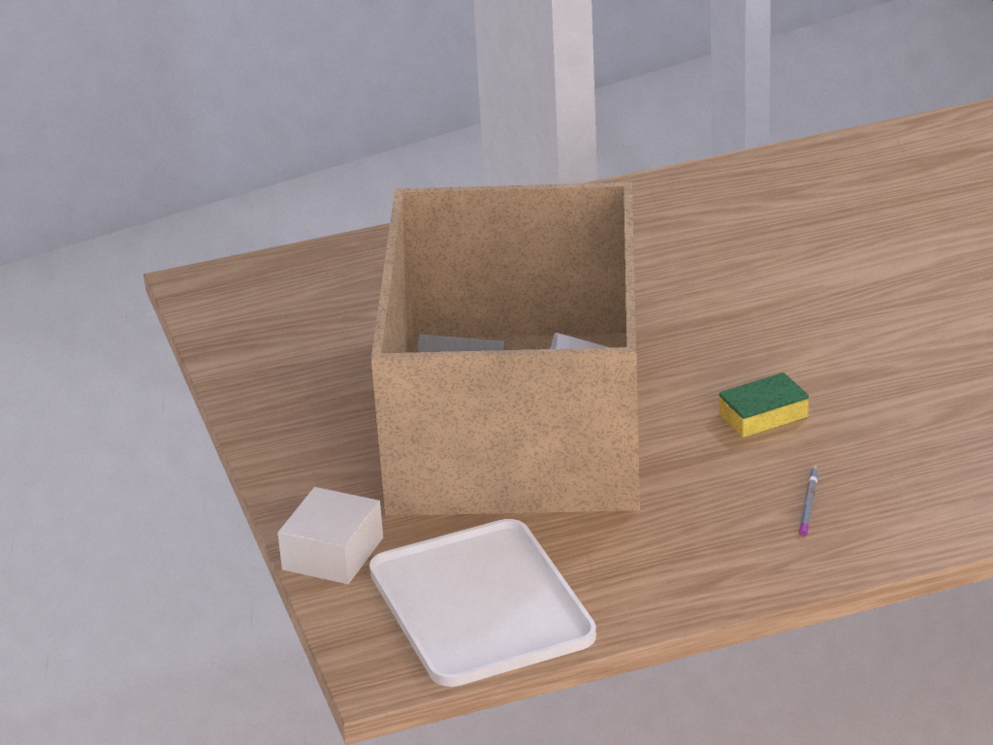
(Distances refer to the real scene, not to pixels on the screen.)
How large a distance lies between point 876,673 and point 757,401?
106.1 centimetres

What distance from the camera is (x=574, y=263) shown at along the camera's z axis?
3235 mm

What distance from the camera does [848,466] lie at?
9.901 ft

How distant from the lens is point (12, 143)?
512.7 cm

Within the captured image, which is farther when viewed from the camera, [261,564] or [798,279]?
[261,564]

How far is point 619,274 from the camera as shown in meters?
3.24

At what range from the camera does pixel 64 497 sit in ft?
14.86

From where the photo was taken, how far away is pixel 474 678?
271.4cm

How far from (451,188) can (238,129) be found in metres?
2.26

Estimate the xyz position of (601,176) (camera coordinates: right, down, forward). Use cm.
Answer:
(22.7, -42.3, 544.4)

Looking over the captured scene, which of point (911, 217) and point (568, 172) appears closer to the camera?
point (911, 217)

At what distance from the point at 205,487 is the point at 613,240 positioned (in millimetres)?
1526

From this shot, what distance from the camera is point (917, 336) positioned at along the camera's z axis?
325.4 cm

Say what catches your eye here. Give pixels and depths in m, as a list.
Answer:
- pencil [809, 502]: 2.945 m
- box [331, 534]: 2.860 m

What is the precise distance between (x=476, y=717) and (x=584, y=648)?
48.96 inches

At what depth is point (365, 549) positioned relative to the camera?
9.506ft

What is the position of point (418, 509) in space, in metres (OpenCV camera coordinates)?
(-0.092, 0.162, 2.973)

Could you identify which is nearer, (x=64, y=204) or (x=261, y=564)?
(x=261, y=564)
